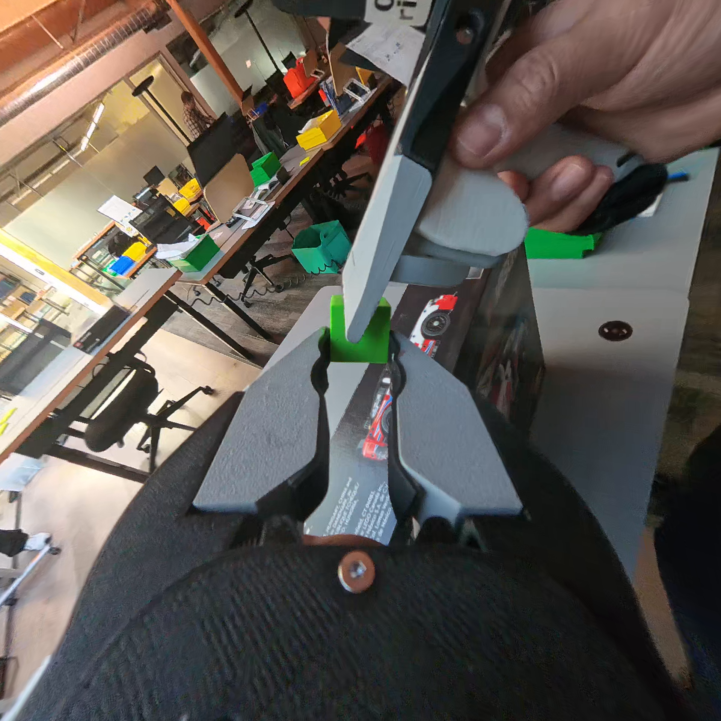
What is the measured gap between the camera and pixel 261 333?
231.1cm

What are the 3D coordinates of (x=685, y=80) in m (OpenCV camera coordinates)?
(0.108, -0.093, 0.100)

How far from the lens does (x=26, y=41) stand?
4.316 metres

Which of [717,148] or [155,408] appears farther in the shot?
[155,408]

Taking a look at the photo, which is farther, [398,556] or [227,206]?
[227,206]

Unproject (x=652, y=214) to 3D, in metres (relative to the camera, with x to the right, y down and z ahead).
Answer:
(0.538, -0.268, 0.557)

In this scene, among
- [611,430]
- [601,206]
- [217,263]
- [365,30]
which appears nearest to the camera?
[601,206]

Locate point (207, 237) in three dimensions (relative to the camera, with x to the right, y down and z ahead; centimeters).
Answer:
(-87.9, -70.9, 174.3)

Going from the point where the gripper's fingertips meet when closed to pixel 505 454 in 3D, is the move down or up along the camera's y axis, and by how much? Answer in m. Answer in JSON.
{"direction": "down", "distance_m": 0.038}

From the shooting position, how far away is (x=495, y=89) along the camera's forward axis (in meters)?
0.100

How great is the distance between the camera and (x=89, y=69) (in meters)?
4.827

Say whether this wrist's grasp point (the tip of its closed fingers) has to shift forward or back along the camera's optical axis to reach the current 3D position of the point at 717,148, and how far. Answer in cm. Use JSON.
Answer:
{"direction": "forward", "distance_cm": 42.0}

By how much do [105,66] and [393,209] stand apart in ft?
26.116

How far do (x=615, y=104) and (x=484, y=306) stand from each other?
0.429 feet

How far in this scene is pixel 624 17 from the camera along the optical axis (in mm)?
92

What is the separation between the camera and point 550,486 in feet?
0.220

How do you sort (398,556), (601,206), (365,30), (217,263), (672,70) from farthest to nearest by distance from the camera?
(217,263), (365,30), (601,206), (672,70), (398,556)

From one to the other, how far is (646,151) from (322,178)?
240.0 cm

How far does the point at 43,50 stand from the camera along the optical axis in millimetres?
4473

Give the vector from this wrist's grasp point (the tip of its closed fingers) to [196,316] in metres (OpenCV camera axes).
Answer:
(-1.074, -0.276, 1.826)

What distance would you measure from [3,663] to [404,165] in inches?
126.05

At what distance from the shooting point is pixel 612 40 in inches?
3.70

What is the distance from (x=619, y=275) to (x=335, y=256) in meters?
2.062

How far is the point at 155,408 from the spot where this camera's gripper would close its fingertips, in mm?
3126

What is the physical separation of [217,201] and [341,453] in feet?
6.241

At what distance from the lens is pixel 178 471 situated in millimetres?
70

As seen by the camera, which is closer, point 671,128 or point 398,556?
point 398,556
